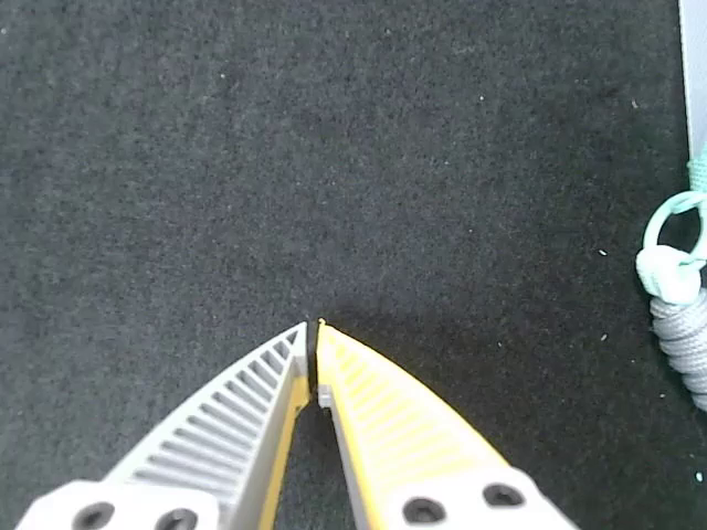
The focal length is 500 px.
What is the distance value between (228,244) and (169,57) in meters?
0.061

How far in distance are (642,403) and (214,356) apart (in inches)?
4.97

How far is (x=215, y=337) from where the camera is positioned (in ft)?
0.497

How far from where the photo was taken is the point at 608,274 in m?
0.151

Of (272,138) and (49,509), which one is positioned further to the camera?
(272,138)

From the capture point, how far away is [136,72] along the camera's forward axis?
6.14 inches

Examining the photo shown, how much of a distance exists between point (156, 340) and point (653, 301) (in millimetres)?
148

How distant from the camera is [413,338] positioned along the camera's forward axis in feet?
0.494

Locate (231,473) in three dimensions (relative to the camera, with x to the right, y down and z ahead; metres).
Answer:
(-0.017, 0.034, 0.080)

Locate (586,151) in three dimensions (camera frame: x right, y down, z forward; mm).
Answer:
(75, -33, 154)

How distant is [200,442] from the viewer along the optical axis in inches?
3.45

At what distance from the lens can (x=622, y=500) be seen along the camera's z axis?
145 mm

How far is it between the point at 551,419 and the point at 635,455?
0.087 feet

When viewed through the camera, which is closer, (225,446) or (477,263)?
(225,446)

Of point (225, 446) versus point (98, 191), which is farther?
point (98, 191)

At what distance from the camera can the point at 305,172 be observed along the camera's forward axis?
0.511ft

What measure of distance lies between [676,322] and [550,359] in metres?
0.036

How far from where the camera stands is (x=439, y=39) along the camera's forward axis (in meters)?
0.157

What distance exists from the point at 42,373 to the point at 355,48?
137 millimetres

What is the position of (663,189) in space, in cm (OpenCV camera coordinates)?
(9.8, -2.1, 15.3)

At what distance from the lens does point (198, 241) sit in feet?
0.506
